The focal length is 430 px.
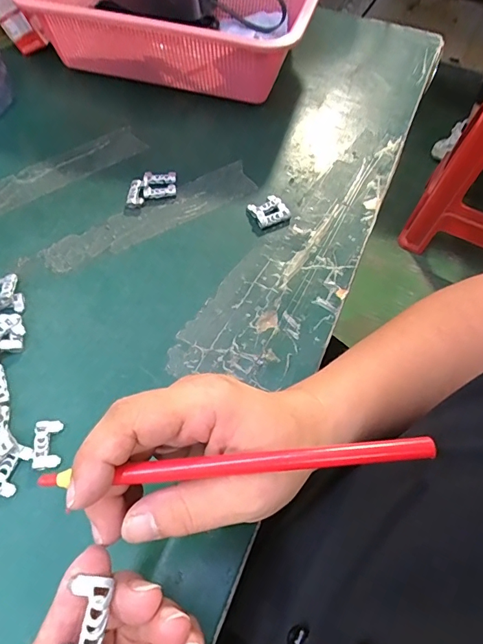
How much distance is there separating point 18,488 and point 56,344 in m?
0.10

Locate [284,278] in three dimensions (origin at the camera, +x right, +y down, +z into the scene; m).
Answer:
(0.035, -0.036, 0.358)

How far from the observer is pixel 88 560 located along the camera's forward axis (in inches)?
6.99

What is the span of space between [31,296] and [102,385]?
0.10 meters

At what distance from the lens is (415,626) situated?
15.3cm

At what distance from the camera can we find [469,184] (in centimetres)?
121.3

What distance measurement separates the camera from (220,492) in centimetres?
18.4

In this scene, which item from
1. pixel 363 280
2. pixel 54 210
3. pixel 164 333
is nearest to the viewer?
pixel 164 333

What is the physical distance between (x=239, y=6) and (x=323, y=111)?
7.91 inches

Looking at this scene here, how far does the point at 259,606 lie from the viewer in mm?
242

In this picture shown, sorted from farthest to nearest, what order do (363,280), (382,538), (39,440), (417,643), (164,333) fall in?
(363,280) > (164,333) > (39,440) > (382,538) > (417,643)

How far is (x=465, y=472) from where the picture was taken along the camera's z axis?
17.7 cm

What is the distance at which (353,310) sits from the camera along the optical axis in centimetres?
124.6

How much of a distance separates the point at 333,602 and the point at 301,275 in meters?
0.24

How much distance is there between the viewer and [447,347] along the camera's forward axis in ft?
0.92

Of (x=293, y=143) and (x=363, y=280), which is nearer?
(x=293, y=143)

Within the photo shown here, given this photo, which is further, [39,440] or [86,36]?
[86,36]

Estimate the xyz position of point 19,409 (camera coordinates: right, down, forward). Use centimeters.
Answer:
(-14.9, 5.9, 29.2)

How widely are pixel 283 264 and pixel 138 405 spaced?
224 mm

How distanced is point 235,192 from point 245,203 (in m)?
0.02

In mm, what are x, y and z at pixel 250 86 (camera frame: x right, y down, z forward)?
(10, -244, 451)

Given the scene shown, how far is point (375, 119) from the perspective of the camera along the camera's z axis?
469 mm

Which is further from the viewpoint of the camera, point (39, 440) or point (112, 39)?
point (112, 39)
